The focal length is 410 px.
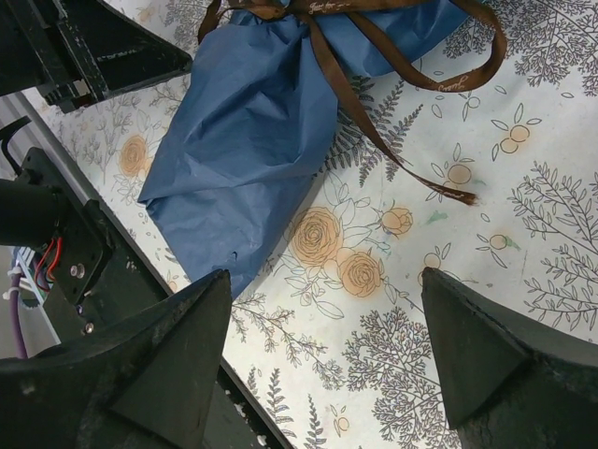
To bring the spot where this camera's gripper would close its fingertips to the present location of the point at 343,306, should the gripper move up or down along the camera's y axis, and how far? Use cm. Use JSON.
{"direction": "down", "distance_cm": 3.1}

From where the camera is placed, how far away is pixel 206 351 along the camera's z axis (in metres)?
0.121

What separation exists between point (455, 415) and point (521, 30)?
0.672 feet

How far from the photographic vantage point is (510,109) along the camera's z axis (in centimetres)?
20.9

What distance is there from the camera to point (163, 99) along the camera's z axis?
1.223 ft

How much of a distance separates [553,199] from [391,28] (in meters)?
0.119

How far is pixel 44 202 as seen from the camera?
40.2 centimetres

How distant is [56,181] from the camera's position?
43.6cm

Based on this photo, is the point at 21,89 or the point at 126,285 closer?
the point at 21,89

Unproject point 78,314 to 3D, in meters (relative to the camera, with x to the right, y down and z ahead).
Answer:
(-0.206, 0.085, 0.390)

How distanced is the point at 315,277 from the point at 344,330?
0.127 feet

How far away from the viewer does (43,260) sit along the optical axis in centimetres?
41.9

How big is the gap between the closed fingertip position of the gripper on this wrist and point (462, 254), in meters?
0.102

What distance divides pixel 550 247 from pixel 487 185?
45 millimetres

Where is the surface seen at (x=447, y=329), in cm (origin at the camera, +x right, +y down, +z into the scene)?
(4.4, 3.1, 11.6)

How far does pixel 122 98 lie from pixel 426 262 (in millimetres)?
338

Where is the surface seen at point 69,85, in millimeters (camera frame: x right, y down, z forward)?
(-143, -87, 263)

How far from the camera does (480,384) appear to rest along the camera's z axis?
90 millimetres

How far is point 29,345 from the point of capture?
43.6cm

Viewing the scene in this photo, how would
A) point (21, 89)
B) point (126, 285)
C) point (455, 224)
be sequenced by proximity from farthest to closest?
1. point (126, 285)
2. point (21, 89)
3. point (455, 224)

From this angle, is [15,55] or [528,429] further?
[15,55]

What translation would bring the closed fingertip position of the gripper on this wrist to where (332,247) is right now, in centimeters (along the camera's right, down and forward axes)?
(1.2, -0.5, 11.0)

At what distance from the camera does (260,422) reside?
0.271m

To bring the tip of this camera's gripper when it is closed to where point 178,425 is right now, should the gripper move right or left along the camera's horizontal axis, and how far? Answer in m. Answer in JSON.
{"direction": "left", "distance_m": 0.039}

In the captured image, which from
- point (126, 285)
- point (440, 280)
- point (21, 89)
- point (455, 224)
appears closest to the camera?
point (440, 280)

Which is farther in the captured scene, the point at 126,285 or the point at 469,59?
the point at 126,285

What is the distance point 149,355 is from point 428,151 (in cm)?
19.4
